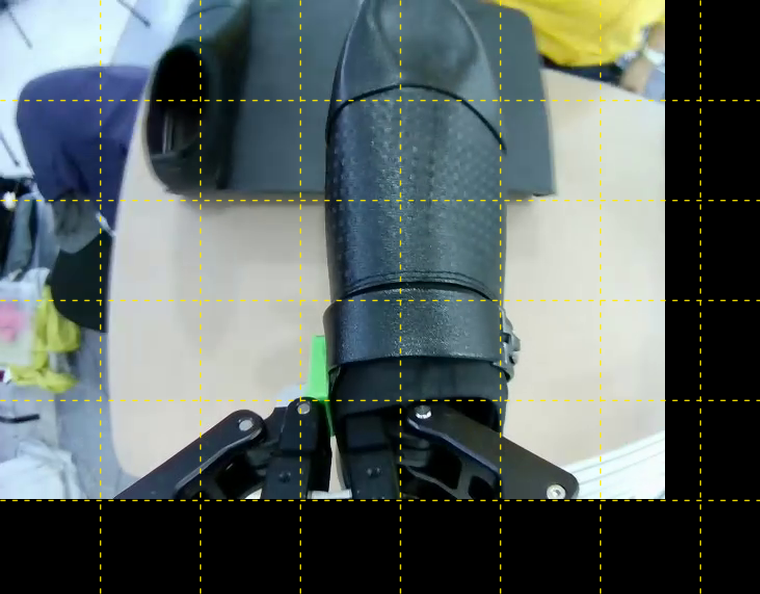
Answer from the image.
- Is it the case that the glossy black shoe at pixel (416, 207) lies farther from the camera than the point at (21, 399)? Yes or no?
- No
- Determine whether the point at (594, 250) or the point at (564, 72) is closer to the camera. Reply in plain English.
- Weighing the point at (594, 250) against the point at (564, 72) for camera distance, the nearer is the point at (594, 250).
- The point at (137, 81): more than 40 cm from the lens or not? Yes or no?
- Yes
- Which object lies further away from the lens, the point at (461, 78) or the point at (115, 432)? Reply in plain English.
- From the camera's viewpoint, the farther of the point at (461, 78) and the point at (115, 432) is the point at (115, 432).
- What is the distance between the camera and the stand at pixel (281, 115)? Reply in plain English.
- The camera is separated from the stand at pixel (281, 115) by 37.3 cm.
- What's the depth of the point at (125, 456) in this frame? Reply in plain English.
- The estimated depth of the point at (125, 456) from the camera is 37.2 cm.
